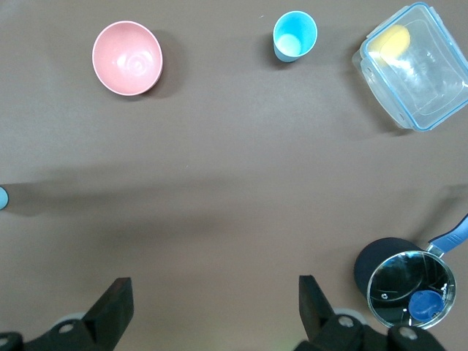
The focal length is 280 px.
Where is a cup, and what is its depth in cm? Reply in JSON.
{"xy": [295, 31], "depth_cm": 54.7}
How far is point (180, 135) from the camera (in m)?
0.598
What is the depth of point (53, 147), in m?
0.611
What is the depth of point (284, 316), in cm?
65.9
